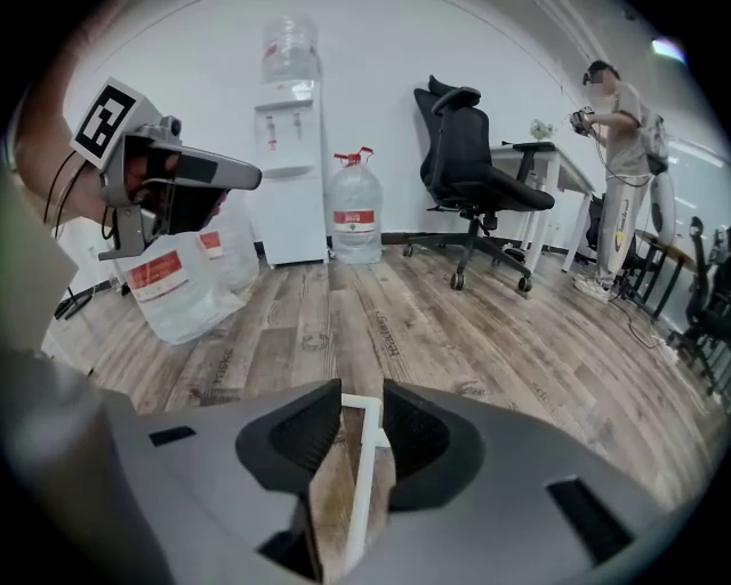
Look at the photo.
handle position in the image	[363, 457]
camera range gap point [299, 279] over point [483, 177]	25.8cm
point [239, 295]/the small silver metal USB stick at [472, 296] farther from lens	not in the image
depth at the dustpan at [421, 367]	not in this picture
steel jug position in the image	not in the image
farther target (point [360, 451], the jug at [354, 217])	the jug at [354, 217]
